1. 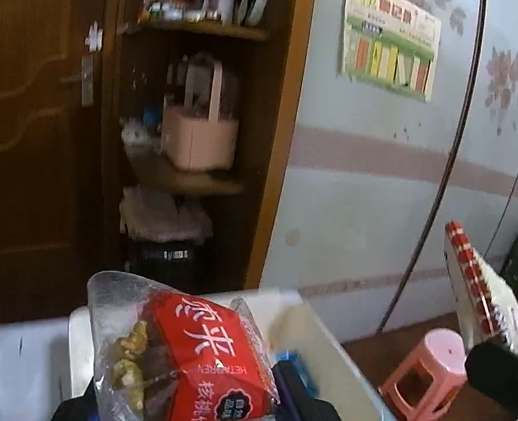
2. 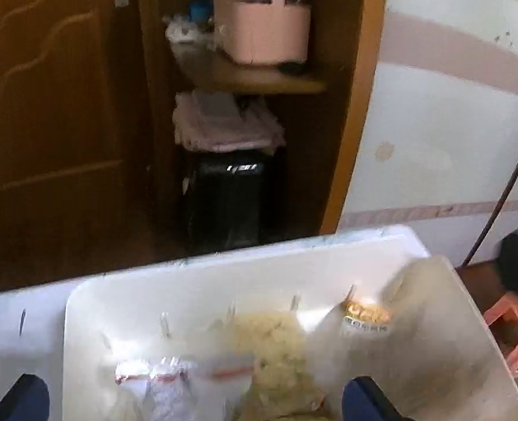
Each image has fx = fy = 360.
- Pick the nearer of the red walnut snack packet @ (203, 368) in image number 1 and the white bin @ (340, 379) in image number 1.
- Going with the red walnut snack packet.
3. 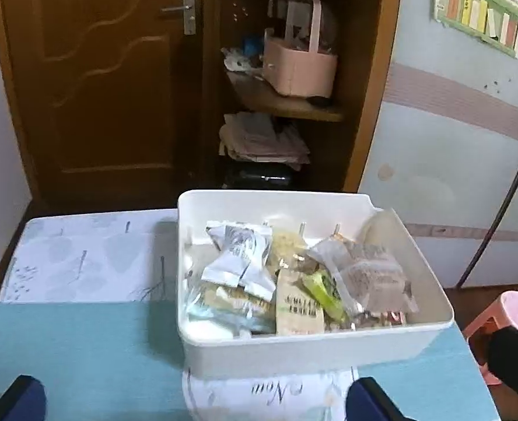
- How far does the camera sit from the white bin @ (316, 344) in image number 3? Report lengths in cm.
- Approximately 32 cm.
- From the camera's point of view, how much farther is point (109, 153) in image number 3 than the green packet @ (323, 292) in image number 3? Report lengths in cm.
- 110 cm more distance.
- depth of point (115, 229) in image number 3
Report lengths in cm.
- Its depth is about 52 cm.
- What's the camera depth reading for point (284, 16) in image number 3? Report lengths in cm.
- 94 cm or so.
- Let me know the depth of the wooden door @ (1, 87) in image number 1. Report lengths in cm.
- I'd say 100 cm.
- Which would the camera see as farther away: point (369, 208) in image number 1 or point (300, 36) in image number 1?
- Point (369, 208) in image number 1 is further.
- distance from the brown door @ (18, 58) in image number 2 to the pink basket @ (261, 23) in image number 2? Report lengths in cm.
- About 81 cm apart.
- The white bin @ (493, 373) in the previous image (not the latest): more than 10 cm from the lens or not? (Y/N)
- Y.
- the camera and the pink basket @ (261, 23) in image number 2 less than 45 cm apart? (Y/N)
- N.
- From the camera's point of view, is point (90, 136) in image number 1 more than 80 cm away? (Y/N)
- Y.
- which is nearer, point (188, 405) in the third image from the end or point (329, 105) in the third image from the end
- Point (188, 405) in the third image from the end.
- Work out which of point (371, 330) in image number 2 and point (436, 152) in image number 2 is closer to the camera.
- Point (371, 330) in image number 2, I think.
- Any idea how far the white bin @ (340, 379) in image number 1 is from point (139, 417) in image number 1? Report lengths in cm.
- 37 cm or so.
